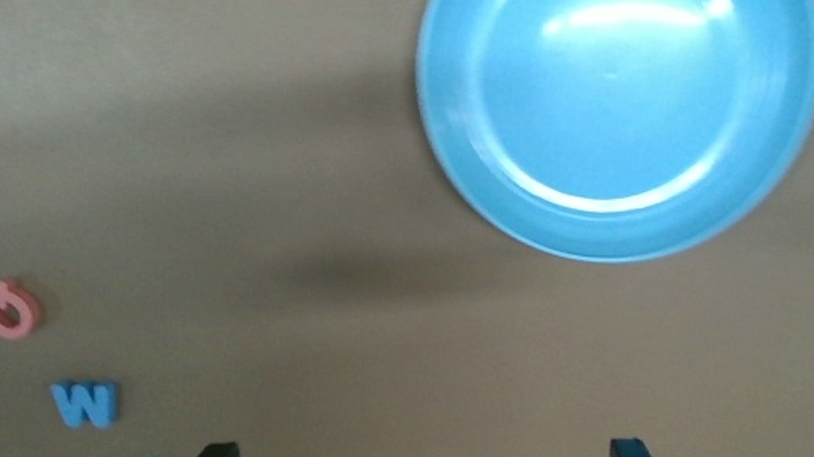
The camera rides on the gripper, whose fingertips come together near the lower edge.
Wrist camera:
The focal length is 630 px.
(1) wrist camera: gripper needs up or down to point at the blue plate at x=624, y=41?
Solution: Up, in the image.
(2) Tell me whether the blue plate sits left of the fingers. Yes or no?
Solution: No
(3) What's the remaining forward stroke to the blue plate? (in inches)
Solution: It's 7.0 inches.
